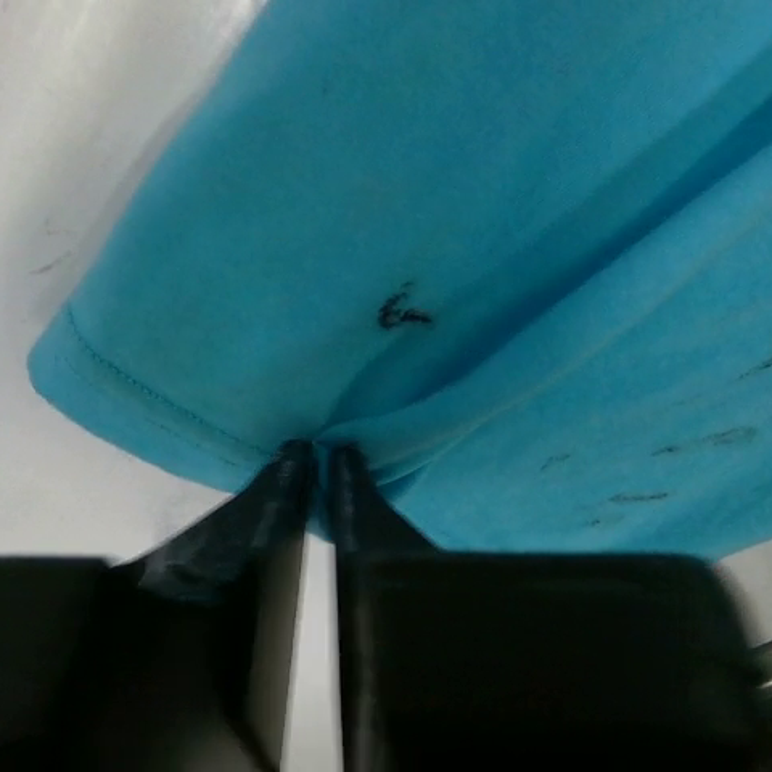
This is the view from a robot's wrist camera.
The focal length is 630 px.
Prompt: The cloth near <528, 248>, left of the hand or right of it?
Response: right

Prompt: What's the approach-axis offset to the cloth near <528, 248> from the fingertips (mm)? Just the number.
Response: 16

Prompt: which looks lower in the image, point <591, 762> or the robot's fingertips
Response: point <591, 762>

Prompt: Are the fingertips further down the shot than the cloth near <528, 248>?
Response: yes

